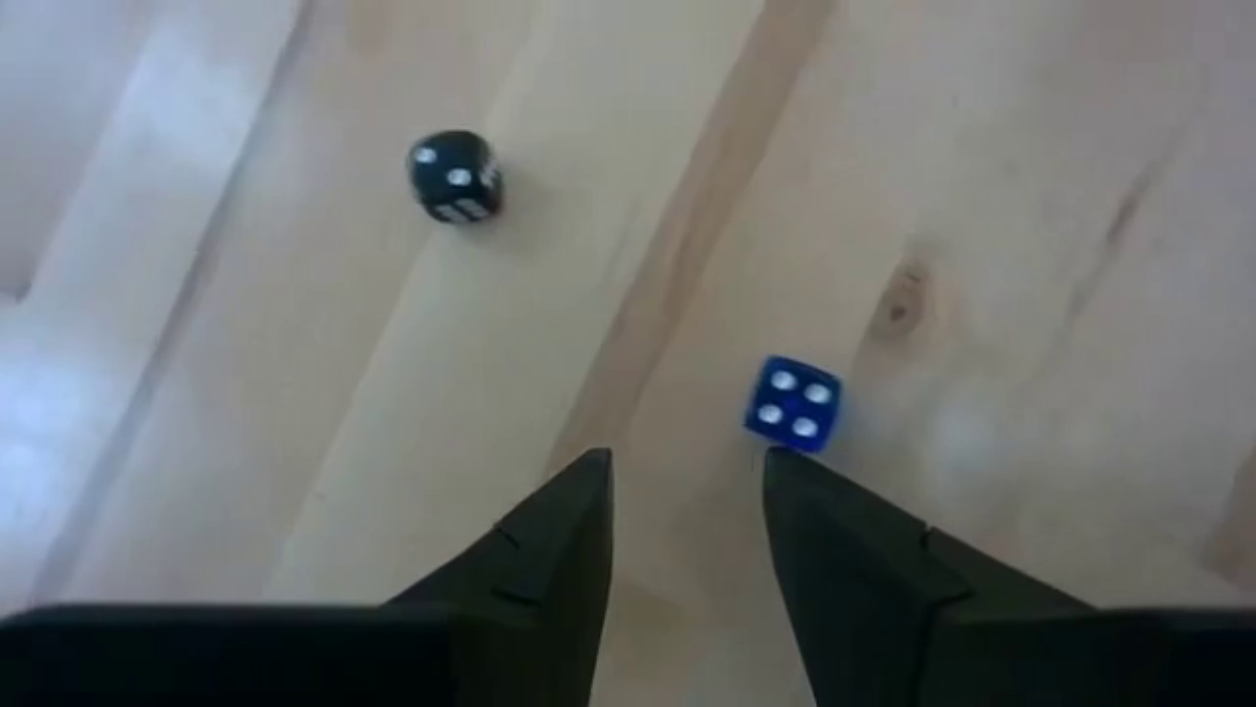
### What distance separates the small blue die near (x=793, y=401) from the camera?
about 0.106 m

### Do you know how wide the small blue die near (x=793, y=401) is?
about 0.014 m

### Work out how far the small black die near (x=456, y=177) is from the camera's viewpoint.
about 0.117 m

